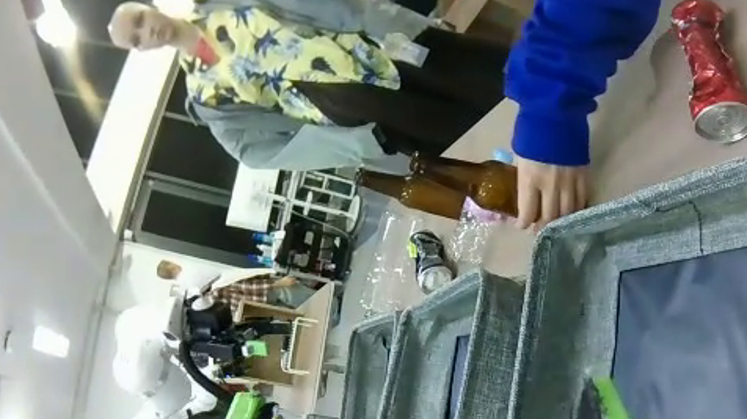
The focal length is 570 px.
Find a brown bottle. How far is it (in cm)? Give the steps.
Pixel: (416, 193)
Opposite edges: (358, 178), (462, 204)
Span in the image = √((462 − 358)² + (204 − 178)²) = 107 px
Physical span ≈ 16.3 cm
Distance from the camera = focal length × physical span / span in the image = 570 × 16.3 / 107 = 86.8 cm
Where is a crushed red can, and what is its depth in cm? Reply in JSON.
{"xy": [724, 115], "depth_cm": 38.6}
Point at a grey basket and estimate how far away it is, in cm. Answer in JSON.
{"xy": [479, 305], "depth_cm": 57.2}
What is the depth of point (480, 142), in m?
0.920
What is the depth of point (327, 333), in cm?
245.4
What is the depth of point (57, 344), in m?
4.032
